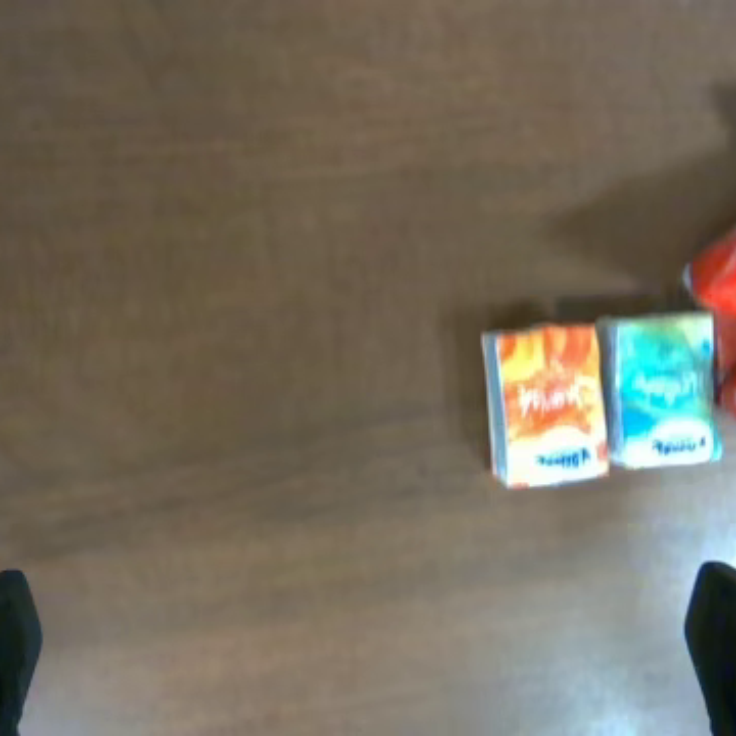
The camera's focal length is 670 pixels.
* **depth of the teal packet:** 32.7 cm
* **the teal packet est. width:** 5.3 cm
